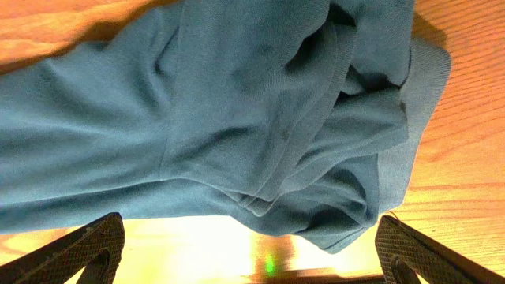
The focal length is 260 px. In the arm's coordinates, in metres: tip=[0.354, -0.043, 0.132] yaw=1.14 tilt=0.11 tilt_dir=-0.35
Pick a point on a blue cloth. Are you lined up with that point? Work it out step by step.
Blue cloth: pixel (245, 113)
Going straight down, the gripper lands at: (249, 106)
Gap right in the image: about -0.003 m
Gap up in the image: about -0.007 m
Image right, in the arm's axes = (cos(yaw), sin(yaw)) = (cos(1.14), sin(1.14)) = (0.418, 0.909)
Image up, in the arm's axes = (-sin(yaw), cos(yaw)) = (-0.909, 0.418)
Move = gap right * image right + gap up * image up = -0.003 * (0.418, 0.909) + (-0.007) * (-0.909, 0.418) = (0.005, -0.006) m
Target = tip + move = (0.354, -0.043) + (0.005, -0.006) = (0.359, -0.049) m
Length of the move = sqrt(0.005^2 + (-0.006)^2) = 0.008 m
Lined up (within 0.02 m)? 0.008 < 0.02, so yes
